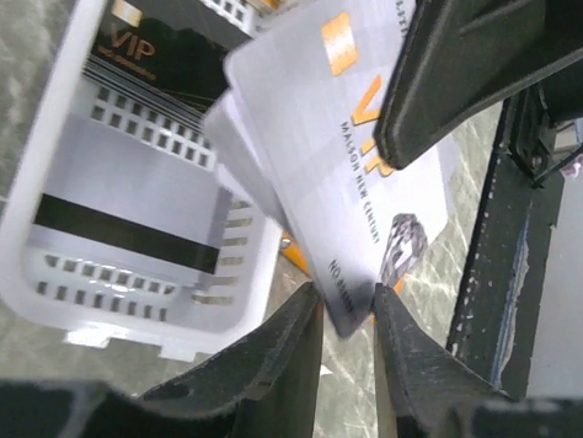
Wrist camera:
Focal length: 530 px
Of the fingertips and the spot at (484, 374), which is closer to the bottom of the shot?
The spot at (484, 374).

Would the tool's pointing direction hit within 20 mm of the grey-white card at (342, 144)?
No.

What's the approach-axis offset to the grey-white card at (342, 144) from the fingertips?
0.4 in.

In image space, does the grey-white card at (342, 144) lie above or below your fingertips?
Above.

